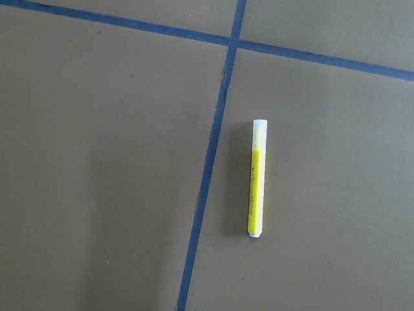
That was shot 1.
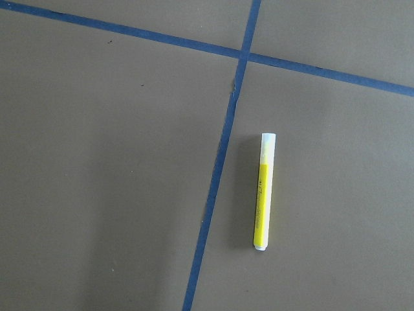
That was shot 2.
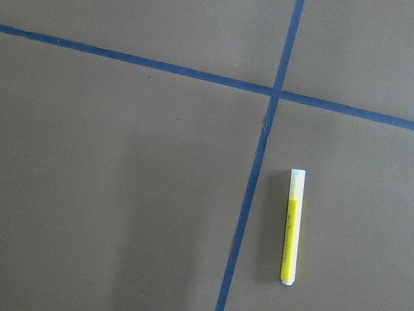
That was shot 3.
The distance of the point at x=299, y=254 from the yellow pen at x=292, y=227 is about 4 centimetres.
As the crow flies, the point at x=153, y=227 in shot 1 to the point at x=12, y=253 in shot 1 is 17 centimetres.
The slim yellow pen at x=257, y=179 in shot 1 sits 34 centimetres from the camera.
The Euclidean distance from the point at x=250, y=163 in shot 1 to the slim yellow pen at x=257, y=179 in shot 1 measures 2 centimetres.
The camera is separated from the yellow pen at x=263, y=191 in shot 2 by 34 centimetres.
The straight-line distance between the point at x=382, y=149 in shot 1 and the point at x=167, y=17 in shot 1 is 30 centimetres.
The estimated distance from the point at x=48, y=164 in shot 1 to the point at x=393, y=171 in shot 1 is 41 centimetres.
